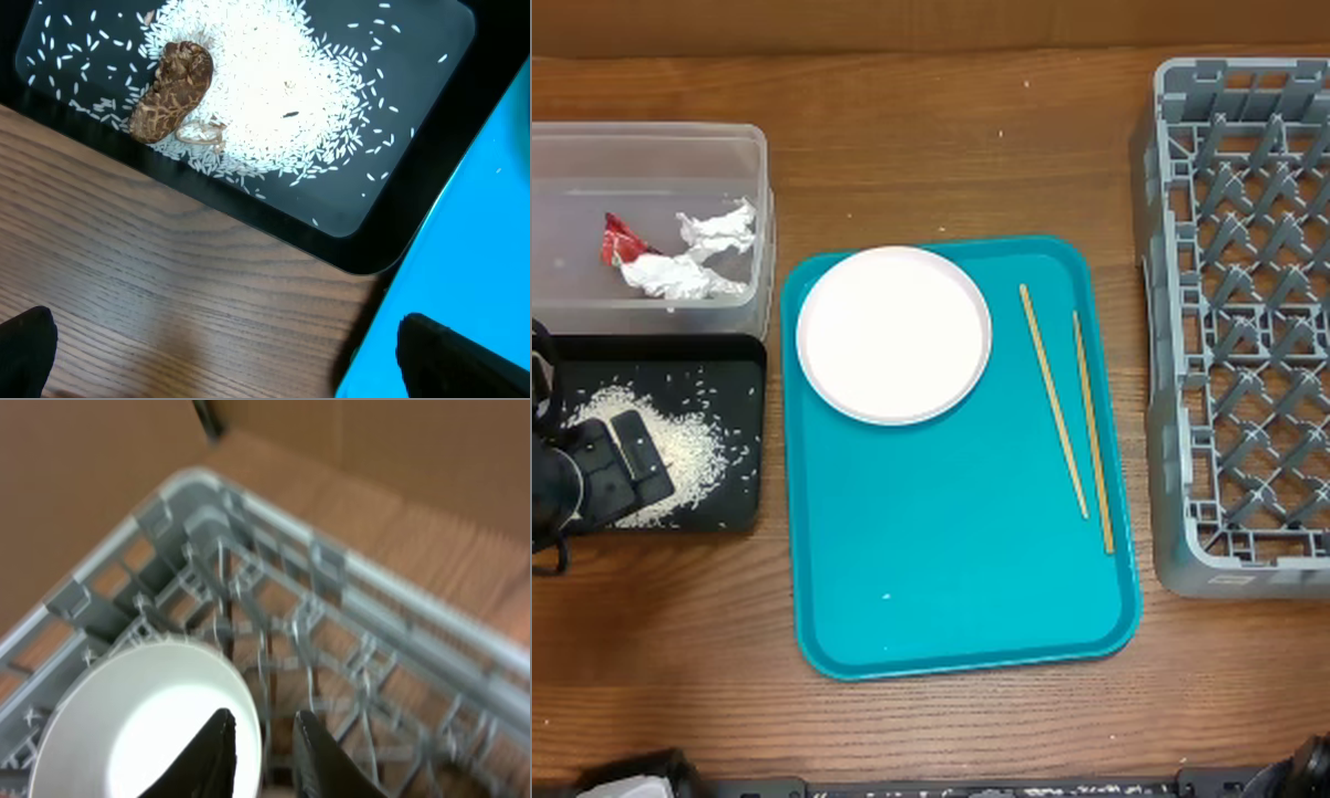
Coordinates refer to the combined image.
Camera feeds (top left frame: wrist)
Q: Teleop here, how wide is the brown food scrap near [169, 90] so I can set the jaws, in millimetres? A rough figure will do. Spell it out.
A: twenty-seven millimetres
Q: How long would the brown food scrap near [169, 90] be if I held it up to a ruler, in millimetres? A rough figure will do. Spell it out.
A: sixty-one millimetres
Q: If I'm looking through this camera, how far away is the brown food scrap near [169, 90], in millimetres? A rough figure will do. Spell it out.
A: two hundred millimetres
